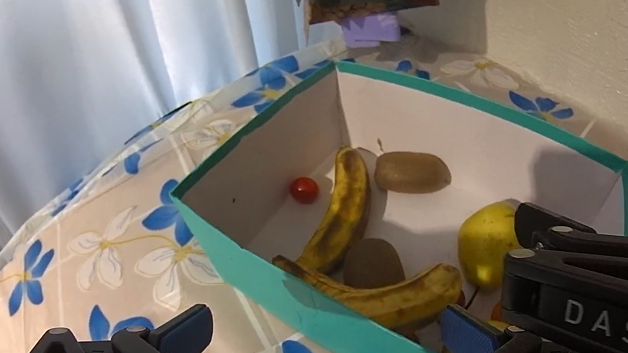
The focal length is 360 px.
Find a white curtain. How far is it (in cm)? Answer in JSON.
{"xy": [85, 25], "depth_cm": 34.9}
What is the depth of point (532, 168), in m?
0.27
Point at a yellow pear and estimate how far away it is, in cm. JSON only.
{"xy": [487, 244], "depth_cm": 24.6}
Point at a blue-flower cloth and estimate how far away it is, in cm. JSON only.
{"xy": [100, 240], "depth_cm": 36.1}
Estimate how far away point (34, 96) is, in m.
0.35
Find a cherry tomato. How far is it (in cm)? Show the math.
Pixel: (303, 189)
Endpoints: (293, 179), (314, 201)
Size in the image = sqrt((314 - 293)^2 + (201 - 179)^2) = 30 px
Physical size: about 2.9 cm
Depth = focal length * physical size / size in the image = 360 * 2.9 / 30 = 34.8 cm
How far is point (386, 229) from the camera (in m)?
0.32
